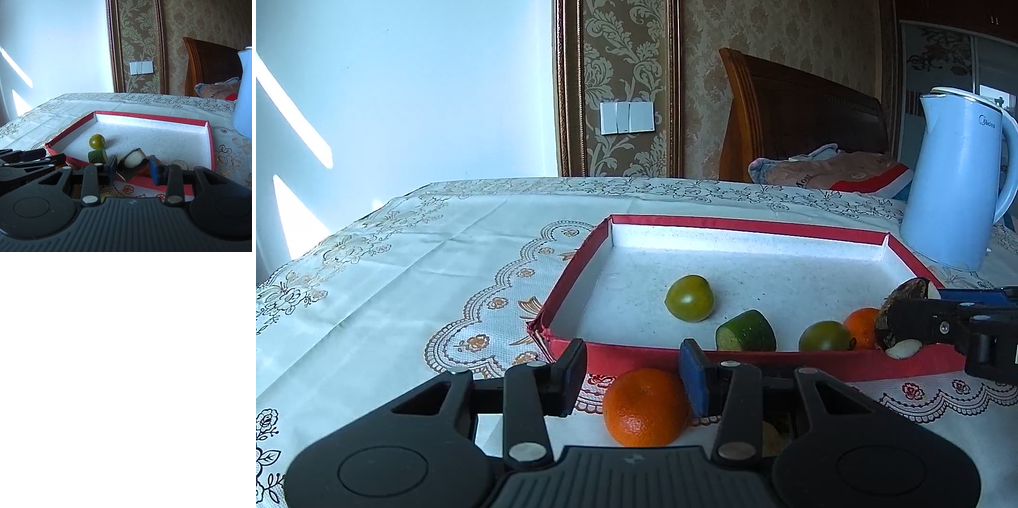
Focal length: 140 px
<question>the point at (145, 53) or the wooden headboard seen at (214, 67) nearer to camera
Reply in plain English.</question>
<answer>Should be the point at (145, 53).</answer>
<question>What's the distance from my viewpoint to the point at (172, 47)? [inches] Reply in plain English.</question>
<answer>That's 40.4 in.</answer>
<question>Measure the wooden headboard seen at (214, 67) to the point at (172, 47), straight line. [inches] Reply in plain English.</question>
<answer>They're about 18.0 in apart.</answer>
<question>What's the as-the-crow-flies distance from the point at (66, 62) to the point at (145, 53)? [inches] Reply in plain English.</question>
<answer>About 22.2 in.</answer>
